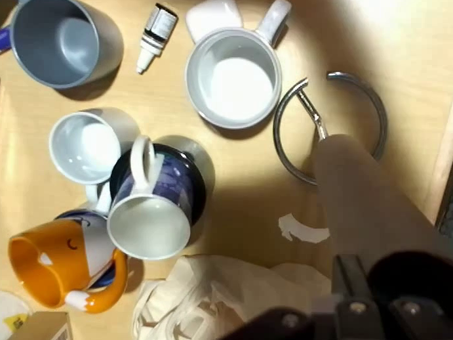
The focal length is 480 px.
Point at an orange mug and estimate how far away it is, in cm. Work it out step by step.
Location: (61, 253)
Edge pixels: (51, 221), (90, 311)
Apparent size = √((90 − 51)² + (311 − 221)²) = 98 px
Actual size ≈ 10.2 cm
Distance = focal length × actual size / apparent size = 480 × 10.2 / 98 = 50.0 cm
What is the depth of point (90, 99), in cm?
57.1
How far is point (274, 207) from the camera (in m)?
0.610
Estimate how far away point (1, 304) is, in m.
0.650
